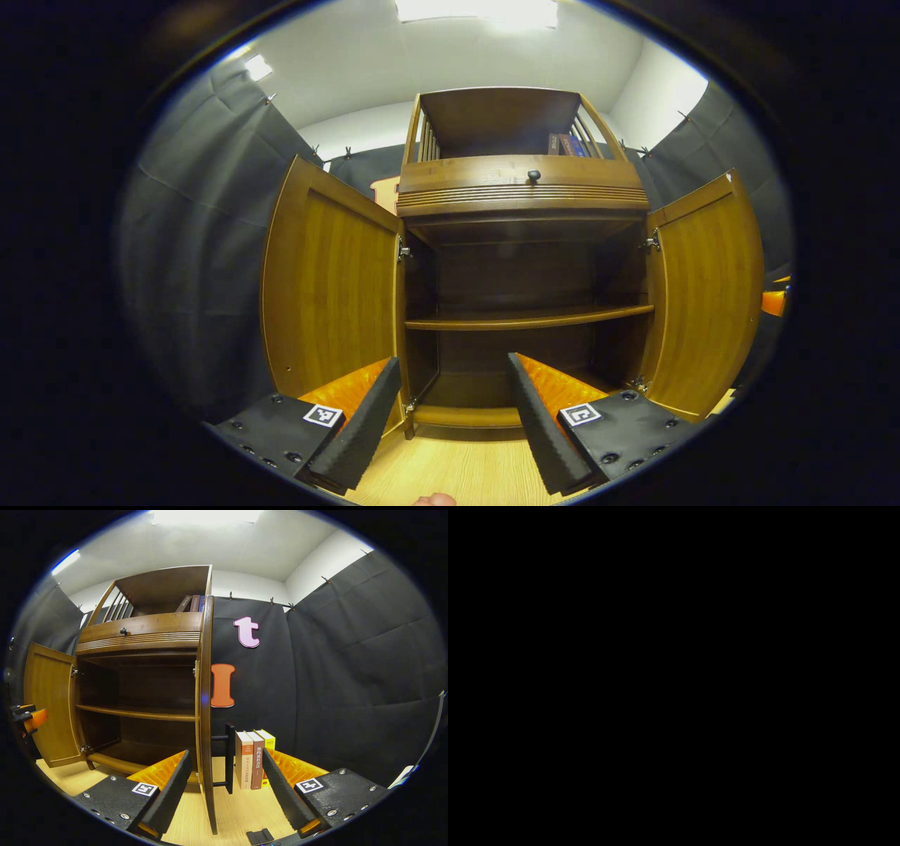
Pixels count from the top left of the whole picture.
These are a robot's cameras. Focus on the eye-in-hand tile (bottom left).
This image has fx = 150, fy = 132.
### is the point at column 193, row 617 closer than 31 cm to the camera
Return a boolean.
false

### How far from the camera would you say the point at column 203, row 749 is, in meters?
It's roughly 0.148 m from the lens.

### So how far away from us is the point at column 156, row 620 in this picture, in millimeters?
Roughly 466 mm from the viewpoint.

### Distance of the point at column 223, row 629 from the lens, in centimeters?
I'd estimate 107.0 cm.

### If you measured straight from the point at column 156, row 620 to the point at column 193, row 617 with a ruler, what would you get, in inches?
Best guess: 5.5 in.

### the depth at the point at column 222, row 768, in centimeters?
Looks like 71.7 cm.

